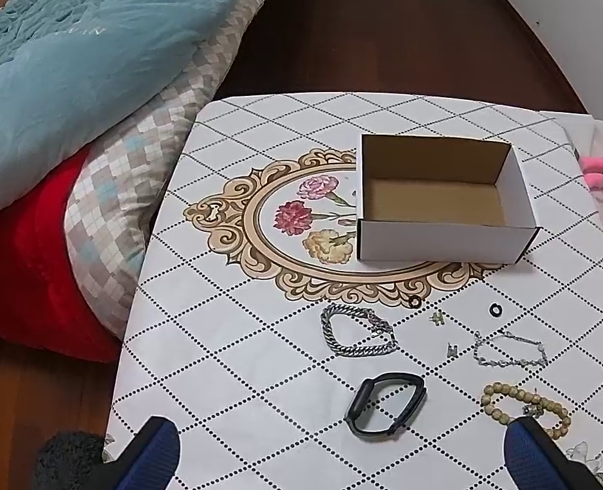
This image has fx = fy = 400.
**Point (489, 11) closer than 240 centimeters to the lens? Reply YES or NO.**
YES

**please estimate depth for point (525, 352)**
33.0 centimeters

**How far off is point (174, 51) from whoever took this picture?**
56.9 centimeters

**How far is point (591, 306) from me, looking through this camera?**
34.4 centimeters

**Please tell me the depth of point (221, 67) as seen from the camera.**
70.5 centimeters

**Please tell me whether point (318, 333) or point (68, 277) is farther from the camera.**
point (68, 277)

